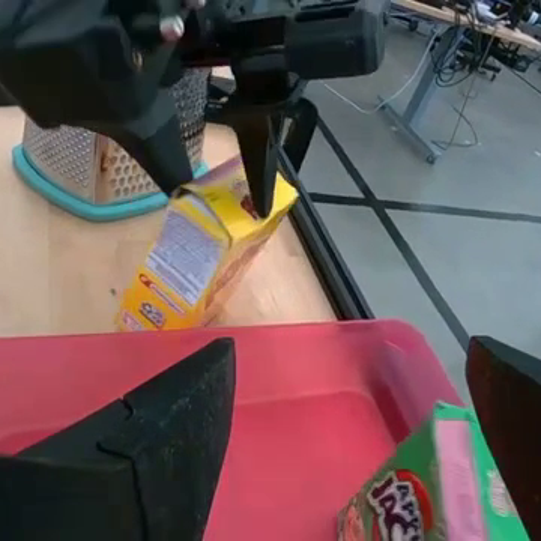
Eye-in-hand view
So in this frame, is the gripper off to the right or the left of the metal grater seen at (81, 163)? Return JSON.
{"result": "right"}
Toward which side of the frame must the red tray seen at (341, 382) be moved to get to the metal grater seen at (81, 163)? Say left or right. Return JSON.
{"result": "left"}
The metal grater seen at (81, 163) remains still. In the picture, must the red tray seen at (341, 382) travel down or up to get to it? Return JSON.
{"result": "up"}
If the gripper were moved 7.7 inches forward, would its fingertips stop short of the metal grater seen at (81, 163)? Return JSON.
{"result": true}
